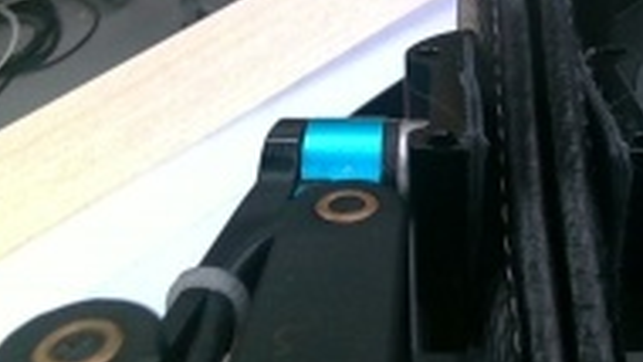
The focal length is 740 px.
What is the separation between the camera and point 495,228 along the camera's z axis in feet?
0.283

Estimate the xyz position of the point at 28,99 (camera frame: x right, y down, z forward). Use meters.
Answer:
(-0.446, -0.131, 1.218)

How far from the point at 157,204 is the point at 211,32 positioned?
0.086 m

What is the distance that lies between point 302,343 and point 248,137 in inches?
6.59

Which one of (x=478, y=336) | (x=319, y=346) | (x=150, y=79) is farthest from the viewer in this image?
(x=150, y=79)

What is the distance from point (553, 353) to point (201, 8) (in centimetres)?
118.7

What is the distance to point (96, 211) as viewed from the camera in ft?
0.719

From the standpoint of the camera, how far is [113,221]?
0.708 feet

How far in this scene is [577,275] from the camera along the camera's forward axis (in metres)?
0.074

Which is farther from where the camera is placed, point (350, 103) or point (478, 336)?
point (350, 103)

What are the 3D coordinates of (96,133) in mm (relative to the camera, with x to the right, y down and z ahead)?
(-70, -16, 249)

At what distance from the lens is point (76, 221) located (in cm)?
21.8

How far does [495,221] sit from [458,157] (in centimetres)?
1.1

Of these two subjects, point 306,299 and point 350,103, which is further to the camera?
point 350,103

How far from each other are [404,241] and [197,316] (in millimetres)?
20

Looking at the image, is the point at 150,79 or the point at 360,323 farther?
the point at 150,79

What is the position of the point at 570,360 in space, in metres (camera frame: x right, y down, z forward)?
(0.024, 0.017, 0.070)

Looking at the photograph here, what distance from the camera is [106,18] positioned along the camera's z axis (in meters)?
1.307

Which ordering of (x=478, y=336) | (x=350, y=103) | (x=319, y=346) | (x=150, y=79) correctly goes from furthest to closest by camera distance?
(x=150, y=79) > (x=350, y=103) > (x=478, y=336) > (x=319, y=346)

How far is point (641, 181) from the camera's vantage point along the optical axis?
79 millimetres

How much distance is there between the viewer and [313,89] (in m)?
0.233

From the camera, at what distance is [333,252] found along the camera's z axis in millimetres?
70
